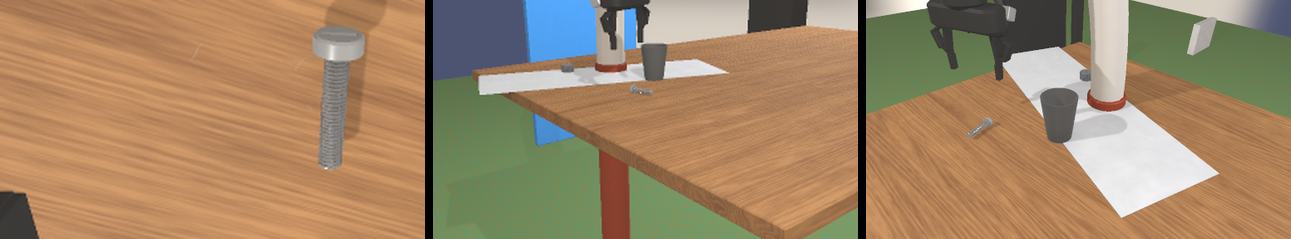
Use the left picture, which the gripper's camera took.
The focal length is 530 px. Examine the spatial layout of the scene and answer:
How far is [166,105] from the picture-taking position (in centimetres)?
22.6

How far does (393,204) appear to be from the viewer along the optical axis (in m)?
0.231

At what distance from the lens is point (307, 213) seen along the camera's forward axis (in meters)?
0.242

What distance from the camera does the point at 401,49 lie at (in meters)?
0.195

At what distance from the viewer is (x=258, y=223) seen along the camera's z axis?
0.249 metres
